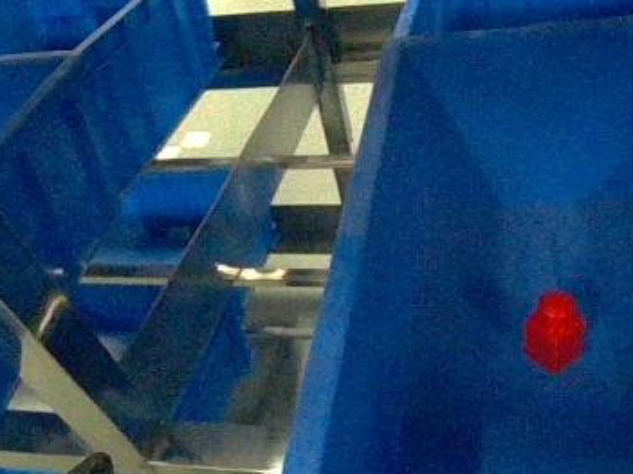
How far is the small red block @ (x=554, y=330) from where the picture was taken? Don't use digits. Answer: fifty centimetres
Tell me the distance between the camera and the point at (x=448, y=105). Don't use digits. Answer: sixty-four centimetres
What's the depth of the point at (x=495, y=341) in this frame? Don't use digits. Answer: fifty-six centimetres
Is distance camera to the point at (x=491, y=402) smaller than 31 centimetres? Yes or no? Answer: no
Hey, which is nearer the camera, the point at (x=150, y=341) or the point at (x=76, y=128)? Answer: the point at (x=150, y=341)
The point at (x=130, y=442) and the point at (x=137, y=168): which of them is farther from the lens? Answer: the point at (x=137, y=168)
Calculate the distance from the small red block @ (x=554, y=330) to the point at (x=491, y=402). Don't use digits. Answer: seven centimetres
